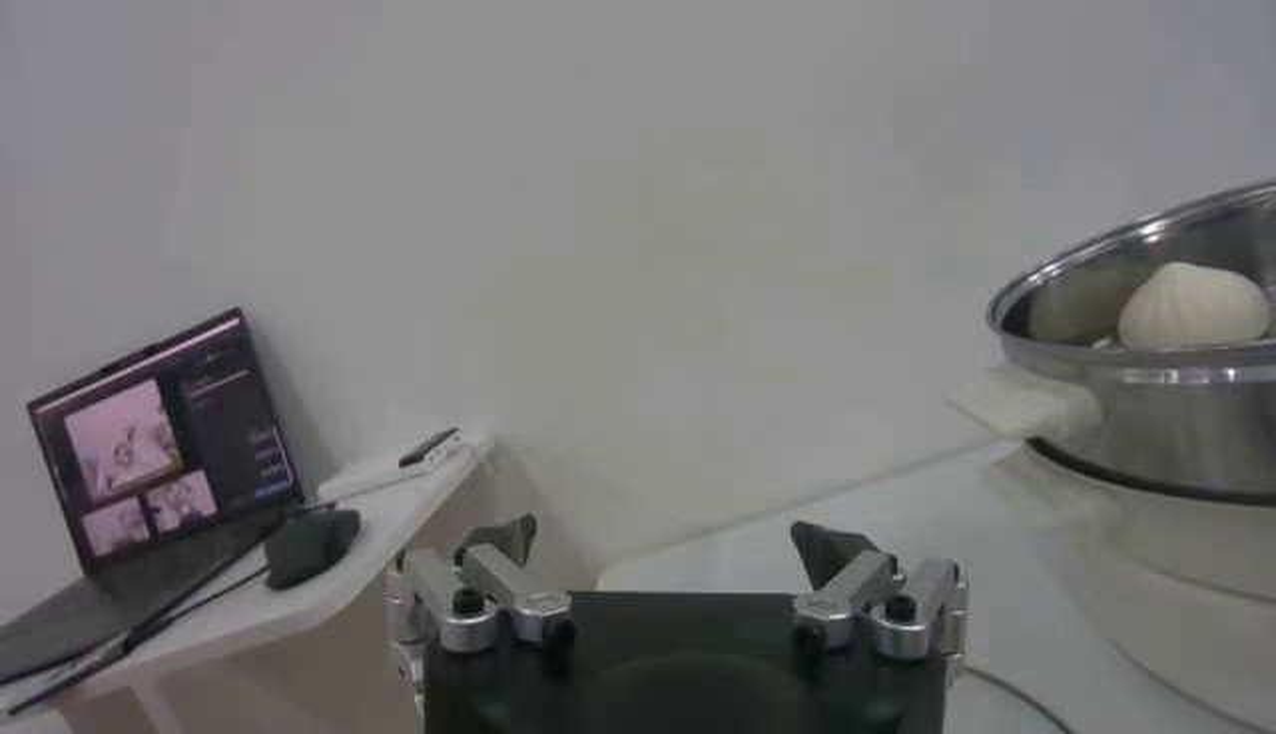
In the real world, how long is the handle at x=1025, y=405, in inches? 2.7 in
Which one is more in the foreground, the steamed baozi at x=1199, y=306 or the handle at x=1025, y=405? the handle
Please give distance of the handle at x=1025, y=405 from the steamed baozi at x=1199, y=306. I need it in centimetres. 17.4 cm
